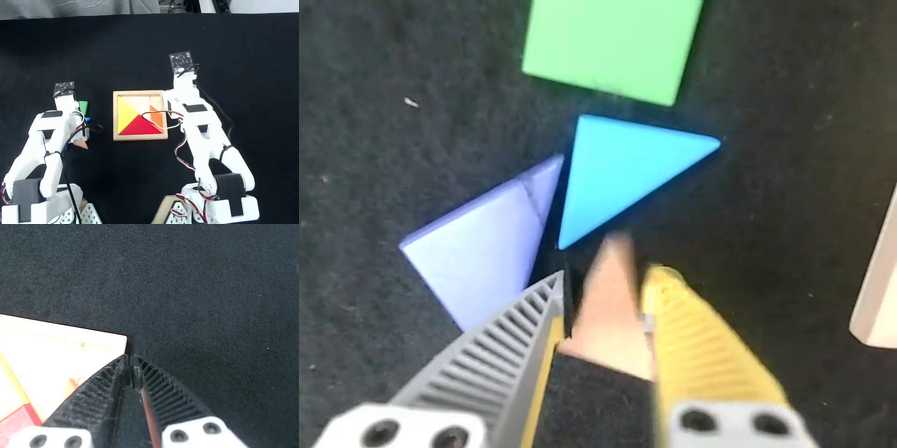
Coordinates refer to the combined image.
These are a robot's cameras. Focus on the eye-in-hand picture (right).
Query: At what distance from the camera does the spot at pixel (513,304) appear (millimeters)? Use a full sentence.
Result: The camera is separated from the spot at pixel (513,304) by 105 millimeters.
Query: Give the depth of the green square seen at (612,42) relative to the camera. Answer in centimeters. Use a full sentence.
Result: In camera coordinates, the green square seen at (612,42) has a depth of 9.1 centimeters.
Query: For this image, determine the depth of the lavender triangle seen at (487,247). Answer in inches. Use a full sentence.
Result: The z-distance from the camera to the lavender triangle seen at (487,247) is 4.1 inches.
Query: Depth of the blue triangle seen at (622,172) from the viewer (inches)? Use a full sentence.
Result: Along the camera's viewing axis, the blue triangle seen at (622,172) is 3.9 inches out.
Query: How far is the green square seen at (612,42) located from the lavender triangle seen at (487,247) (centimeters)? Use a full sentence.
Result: The segment joining the green square seen at (612,42) and the lavender triangle seen at (487,247) has a length of 5.6 centimeters.
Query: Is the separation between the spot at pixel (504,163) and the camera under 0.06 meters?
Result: no
